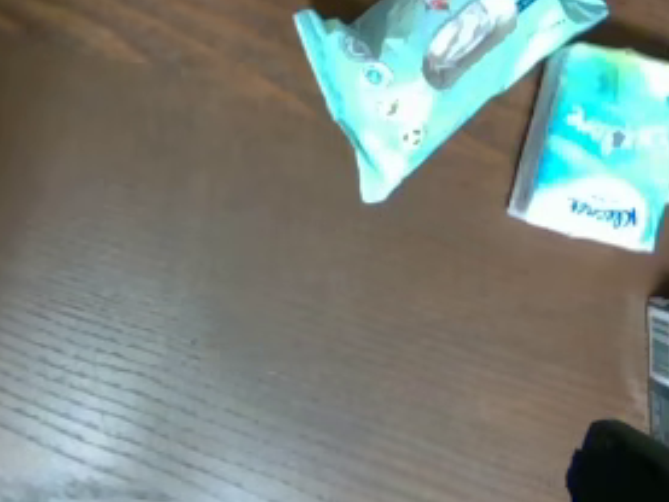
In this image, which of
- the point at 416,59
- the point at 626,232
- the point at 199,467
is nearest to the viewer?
the point at 416,59

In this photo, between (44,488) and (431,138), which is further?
(44,488)

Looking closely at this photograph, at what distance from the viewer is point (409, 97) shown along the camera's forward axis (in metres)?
0.308

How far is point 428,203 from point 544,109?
60 millimetres

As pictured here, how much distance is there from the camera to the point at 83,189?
1.091ft

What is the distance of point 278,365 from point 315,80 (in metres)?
0.125

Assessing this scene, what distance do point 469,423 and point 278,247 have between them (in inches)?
4.44

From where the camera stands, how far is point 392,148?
31.9cm

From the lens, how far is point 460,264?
0.355 m

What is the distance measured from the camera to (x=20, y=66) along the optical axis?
0.323 m

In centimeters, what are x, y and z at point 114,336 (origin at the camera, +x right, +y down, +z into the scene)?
(-9.8, 3.8, 34.2)

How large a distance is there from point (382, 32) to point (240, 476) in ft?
0.658

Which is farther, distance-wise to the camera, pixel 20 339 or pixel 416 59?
pixel 20 339

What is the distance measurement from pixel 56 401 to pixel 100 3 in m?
0.179

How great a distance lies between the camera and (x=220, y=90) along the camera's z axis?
335mm

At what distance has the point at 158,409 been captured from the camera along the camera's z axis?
0.348 m

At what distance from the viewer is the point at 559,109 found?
32.4 cm

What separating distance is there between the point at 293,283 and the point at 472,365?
0.278 ft

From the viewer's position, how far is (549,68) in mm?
335

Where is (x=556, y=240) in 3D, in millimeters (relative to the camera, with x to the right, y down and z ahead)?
(92, -6, 358)

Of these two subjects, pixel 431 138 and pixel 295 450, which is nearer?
pixel 431 138

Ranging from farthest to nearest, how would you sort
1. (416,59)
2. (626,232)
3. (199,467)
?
(199,467)
(626,232)
(416,59)

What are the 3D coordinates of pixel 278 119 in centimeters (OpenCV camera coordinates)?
(-2.5, -5.7, 33.9)
